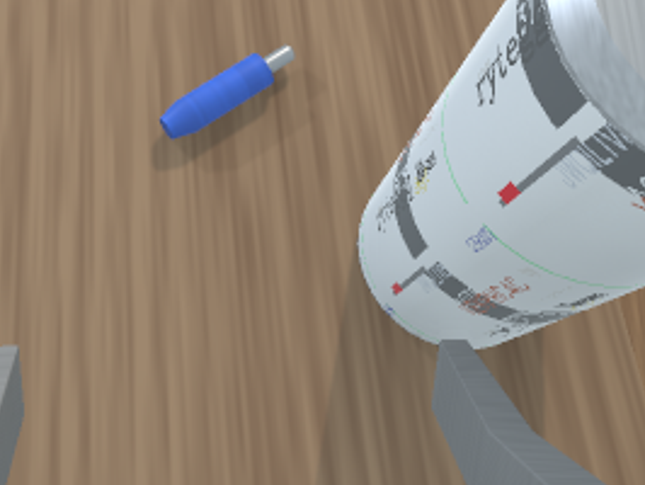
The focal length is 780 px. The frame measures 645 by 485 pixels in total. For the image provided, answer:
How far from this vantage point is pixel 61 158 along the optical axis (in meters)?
0.22

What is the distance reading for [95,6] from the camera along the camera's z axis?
23.7 centimetres

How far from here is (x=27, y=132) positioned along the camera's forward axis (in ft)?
0.73

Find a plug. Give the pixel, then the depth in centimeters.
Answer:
(224, 93), 22.4 centimeters

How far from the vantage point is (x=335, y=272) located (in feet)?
0.74

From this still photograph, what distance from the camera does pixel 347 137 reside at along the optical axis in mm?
238

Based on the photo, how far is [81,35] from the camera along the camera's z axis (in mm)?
233

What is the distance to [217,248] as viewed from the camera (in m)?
0.22
